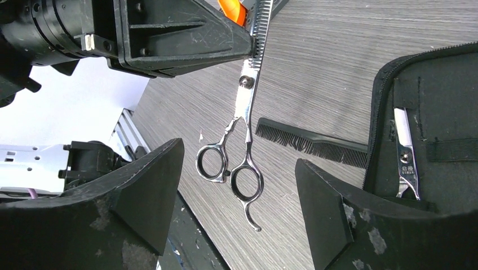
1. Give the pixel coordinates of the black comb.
[310, 143]
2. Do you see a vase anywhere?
nope
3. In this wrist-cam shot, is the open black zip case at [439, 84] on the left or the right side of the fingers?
right
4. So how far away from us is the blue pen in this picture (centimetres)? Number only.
not in frame
